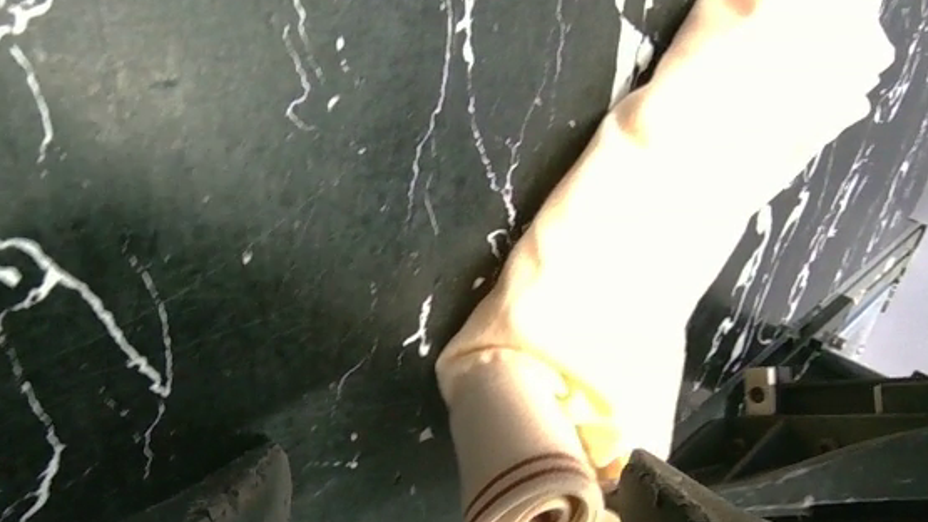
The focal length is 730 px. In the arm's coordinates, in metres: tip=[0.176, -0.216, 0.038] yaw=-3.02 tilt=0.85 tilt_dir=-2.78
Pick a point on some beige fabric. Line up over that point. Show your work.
Beige fabric: at (560, 362)
Going straight down, the gripper lands at: (362, 396)
Offset right in the picture ≈ 0.043 m
Offset up in the picture ≈ -0.002 m
Picture right, in the arm's axes = (cos(yaw), sin(yaw)) = (cos(-3.02), sin(-3.02)) = (-0.993, -0.121)
Picture up, in the arm's axes = (-sin(yaw), cos(yaw)) = (0.121, -0.993)
Move = offset right × picture right + offset up × picture up = 0.043 × (-0.993, -0.121) + (-0.002) × (0.121, -0.993) = (-0.043, -0.003) m
Goal = tip + move = (0.176, -0.216) + (-0.043, -0.003) = (0.133, -0.219) m
Distance to move = √((-0.043)² + (-0.003)²) = 0.043 m
Lined up before moving (within 0.02 m)? 0.043 ≥ 0.02, so no
